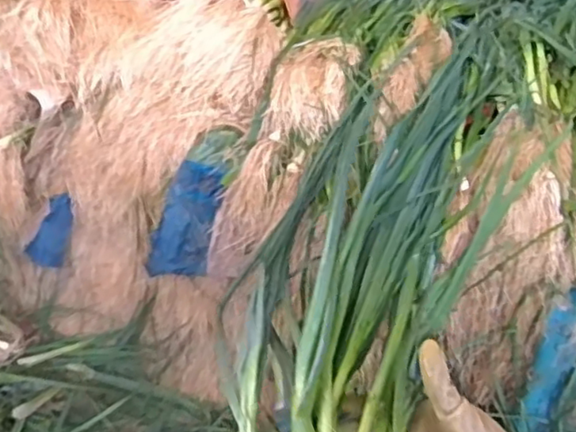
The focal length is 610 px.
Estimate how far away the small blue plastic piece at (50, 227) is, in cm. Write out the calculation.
Opposite edges: (69, 197), (34, 264)
Physical span ≈ 12.2 cm
Span in the image = √((69 − 34)² + (264 − 197)²) = 76 px
Distance from the camera = focal length × physical span ÷ span in the image = 610 × 12.2 ÷ 76 = 97.9 cm
